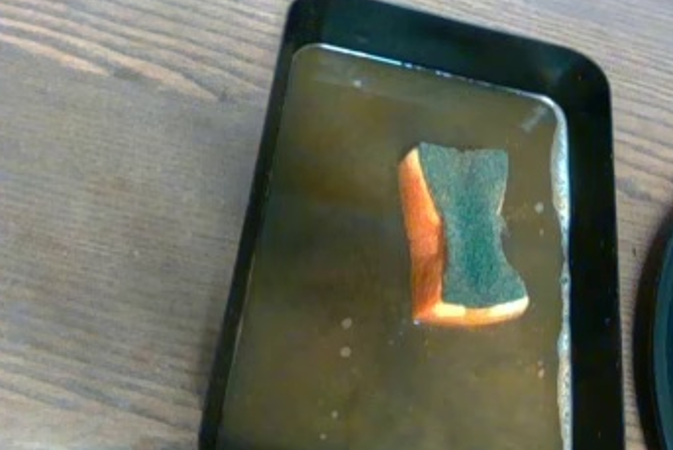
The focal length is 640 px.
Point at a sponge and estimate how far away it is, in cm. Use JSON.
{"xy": [467, 285], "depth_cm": 30.8}
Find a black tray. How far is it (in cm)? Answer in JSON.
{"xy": [342, 20], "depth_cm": 35.8}
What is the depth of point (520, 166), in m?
0.370
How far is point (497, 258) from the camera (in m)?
0.312
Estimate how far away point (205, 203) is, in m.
0.332
